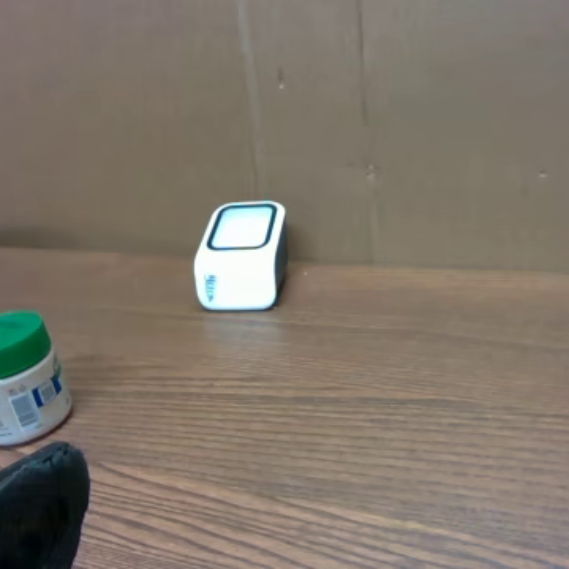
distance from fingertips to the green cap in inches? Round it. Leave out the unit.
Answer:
14
